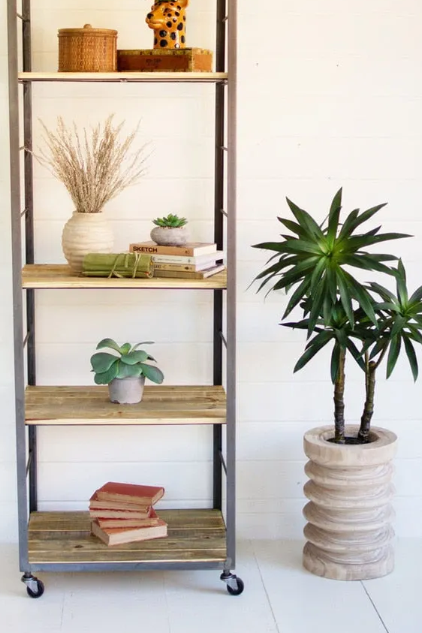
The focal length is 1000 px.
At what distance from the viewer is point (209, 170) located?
3.71 m

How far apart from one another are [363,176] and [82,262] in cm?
113

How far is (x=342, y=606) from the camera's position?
131 inches

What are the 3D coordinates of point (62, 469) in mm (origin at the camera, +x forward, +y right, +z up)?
(3823, -565, -583)

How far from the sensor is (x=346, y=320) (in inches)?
134

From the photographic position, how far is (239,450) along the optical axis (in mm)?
3871

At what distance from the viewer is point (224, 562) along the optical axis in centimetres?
338

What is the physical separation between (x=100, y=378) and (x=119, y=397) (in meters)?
0.11

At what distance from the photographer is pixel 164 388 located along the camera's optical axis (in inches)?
143

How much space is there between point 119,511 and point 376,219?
1.43 metres

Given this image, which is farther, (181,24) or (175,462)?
(175,462)

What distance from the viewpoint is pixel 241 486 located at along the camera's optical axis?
390 cm

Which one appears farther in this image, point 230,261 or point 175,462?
point 175,462

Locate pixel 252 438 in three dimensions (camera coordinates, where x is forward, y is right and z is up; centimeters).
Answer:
(387, 16, -47)

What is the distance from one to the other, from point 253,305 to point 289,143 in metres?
0.62

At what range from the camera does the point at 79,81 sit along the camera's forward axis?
11.4 ft

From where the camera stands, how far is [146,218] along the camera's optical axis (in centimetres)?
372

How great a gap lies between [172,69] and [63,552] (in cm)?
165

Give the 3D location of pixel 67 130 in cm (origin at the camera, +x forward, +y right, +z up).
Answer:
(363, -52, 68)

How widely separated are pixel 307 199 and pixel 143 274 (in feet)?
2.64
